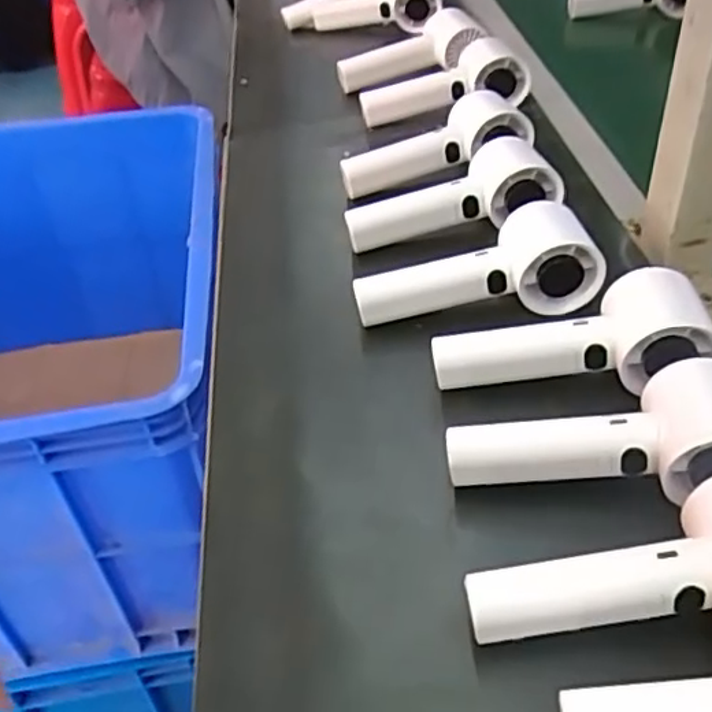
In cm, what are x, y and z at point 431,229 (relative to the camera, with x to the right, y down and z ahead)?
(5.8, -9.7, 57.6)

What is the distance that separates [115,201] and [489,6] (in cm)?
54.6

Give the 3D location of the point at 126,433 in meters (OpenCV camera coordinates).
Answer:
(-0.164, 0.054, 0.563)

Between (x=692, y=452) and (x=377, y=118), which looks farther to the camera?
(x=377, y=118)

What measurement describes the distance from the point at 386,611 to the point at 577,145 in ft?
1.582

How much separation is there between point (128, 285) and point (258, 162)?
1.220 feet

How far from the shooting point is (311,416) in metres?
0.457

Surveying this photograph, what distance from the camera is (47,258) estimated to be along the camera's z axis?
1.012 m

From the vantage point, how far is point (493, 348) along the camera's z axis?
444mm

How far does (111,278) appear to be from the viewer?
1036 mm

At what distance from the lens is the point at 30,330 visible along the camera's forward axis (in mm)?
1110

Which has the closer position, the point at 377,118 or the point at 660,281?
the point at 660,281

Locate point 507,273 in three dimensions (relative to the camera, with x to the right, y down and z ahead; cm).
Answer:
(9.8, -5.4, 49.2)

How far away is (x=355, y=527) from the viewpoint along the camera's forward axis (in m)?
0.405

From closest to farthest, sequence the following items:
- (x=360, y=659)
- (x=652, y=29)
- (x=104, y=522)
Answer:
1. (x=360, y=659)
2. (x=104, y=522)
3. (x=652, y=29)

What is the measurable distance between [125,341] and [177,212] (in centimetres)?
27.7

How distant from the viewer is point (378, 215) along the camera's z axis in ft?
1.854

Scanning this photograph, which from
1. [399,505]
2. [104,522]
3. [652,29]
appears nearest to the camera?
[399,505]

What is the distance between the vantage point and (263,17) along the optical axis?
99.8 centimetres

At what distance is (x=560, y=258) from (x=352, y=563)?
227mm

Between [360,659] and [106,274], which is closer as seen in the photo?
[360,659]

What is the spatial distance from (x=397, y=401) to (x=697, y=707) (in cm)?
22.2

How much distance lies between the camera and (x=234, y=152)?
76.7cm
